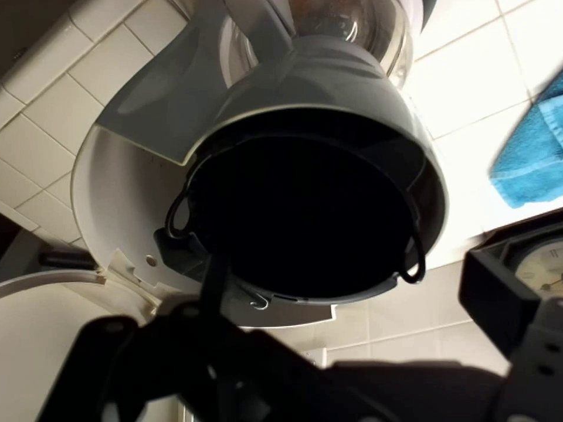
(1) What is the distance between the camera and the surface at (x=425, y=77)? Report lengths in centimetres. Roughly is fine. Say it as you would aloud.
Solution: Forty-nine centimetres.
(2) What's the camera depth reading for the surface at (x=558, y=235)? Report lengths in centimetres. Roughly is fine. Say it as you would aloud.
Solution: Sixty centimetres.
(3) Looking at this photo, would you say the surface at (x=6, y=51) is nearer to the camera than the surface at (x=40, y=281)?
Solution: No.
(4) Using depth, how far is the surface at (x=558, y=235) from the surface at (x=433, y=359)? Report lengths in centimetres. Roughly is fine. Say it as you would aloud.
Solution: Twenty-five centimetres.
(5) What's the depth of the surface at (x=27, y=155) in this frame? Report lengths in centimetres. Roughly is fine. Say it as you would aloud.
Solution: Sixty-four centimetres.
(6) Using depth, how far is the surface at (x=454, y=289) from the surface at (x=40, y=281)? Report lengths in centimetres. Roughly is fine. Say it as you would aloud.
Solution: Sixty-two centimetres.
